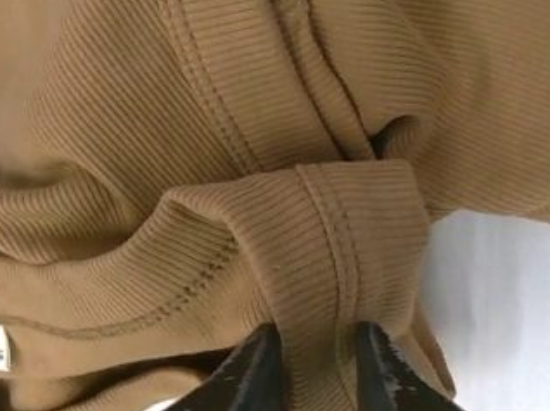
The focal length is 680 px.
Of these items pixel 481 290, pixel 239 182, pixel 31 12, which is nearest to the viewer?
pixel 239 182

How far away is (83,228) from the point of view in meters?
0.164

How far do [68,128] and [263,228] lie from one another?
50 mm

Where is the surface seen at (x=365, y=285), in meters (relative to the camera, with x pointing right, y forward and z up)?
(0.019, 0.141, -0.017)

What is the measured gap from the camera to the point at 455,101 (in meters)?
0.156

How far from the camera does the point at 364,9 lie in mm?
143

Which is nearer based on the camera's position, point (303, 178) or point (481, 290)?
point (303, 178)

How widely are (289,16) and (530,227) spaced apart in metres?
0.087

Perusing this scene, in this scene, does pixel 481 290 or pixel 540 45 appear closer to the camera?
pixel 540 45

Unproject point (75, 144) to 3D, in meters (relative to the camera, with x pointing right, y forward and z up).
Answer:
(-0.043, 0.151, 0.013)

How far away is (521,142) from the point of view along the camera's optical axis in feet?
0.502

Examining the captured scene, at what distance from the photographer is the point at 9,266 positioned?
0.178 metres

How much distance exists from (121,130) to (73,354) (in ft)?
0.224

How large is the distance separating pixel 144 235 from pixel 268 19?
53mm

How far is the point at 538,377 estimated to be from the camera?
7.58 inches

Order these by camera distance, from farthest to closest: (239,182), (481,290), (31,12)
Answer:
(481,290) > (31,12) > (239,182)

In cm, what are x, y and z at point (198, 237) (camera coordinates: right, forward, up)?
(-1.6, 14.7, -0.7)

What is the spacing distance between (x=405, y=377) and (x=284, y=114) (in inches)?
2.67

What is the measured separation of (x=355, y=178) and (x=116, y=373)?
10.7 cm

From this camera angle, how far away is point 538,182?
0.154 metres

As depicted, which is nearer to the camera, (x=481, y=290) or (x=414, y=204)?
(x=414, y=204)

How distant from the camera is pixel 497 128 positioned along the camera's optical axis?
6.10 inches

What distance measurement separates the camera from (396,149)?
15.9 centimetres
